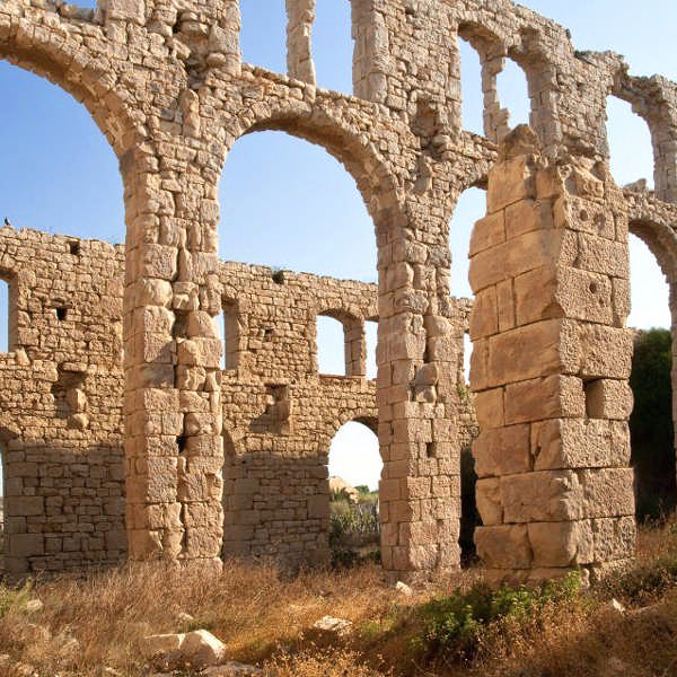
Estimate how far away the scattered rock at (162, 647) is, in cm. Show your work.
Endpoints: (141, 642), (184, 638)
Real size ~ 32.4 cm
Apparent size = sqrt((184 - 141)**2 + (642 - 638)**2) = 43 px
Focal length ~ 1000 px
Distance = focal length * real size / apparent size = 1000 * 32.4 / 43 = 753.5 cm
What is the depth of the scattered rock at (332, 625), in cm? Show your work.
Endpoints: (314, 622), (351, 630)
Real size ~ 29.1 cm
Apparent size = sqrt((351 - 314)**2 + (630 - 622)**2) = 38 px
Distance = focal length * real size / apparent size = 1000 * 29.1 / 38 = 765.8 cm
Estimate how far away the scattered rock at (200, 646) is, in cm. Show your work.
Endpoints: (179, 648), (226, 648)
Real size ~ 34.1 cm
Apparent size = 226 - 179 = 47 px
Distance = focal length * real size / apparent size = 1000 * 34.1 / 47 = 725.5 cm
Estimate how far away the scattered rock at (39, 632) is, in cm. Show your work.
Endpoints: (28, 633), (51, 633)
Real size ~ 16.7 cm
Apparent size = 51 - 28 = 23 px
Distance = focal length * real size / apparent size = 1000 * 16.7 / 23 = 726.1 cm
